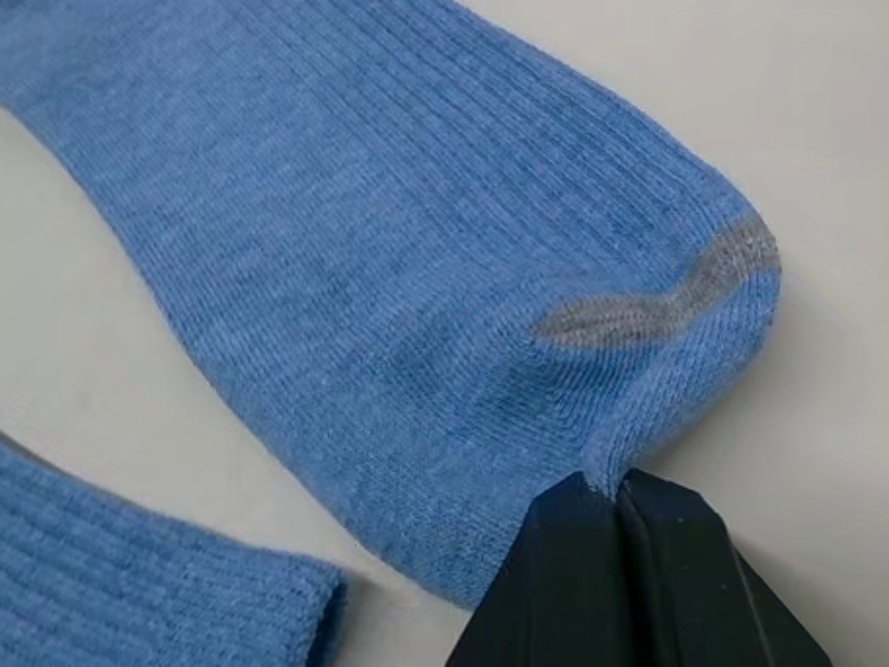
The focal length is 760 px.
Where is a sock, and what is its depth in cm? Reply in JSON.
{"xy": [455, 277], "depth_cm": 11.5}
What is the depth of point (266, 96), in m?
0.141
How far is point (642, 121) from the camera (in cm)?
12.1
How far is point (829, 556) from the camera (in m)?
0.099
